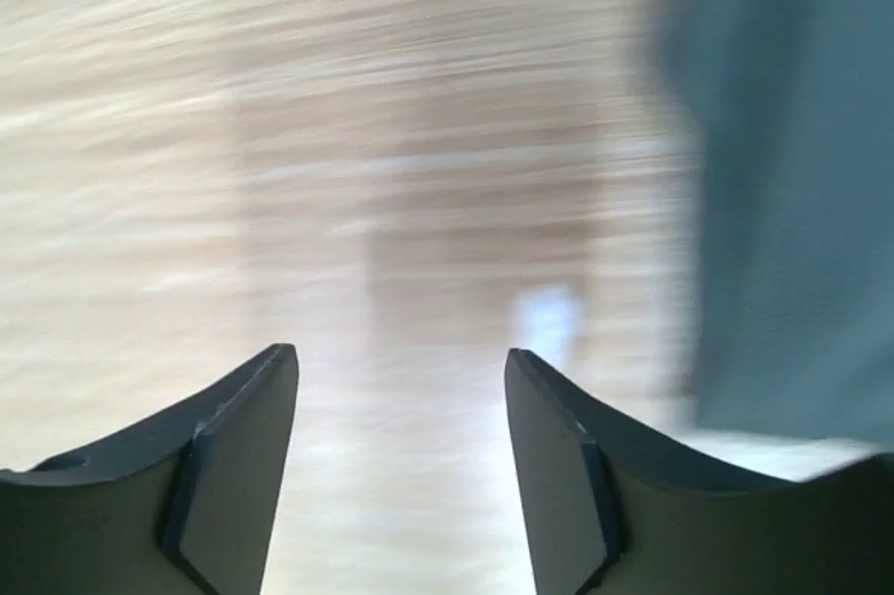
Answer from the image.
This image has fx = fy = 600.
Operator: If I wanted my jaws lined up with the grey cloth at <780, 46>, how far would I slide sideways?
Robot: Right: 9.5 centimetres.
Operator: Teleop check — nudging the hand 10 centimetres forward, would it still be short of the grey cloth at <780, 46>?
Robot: No.
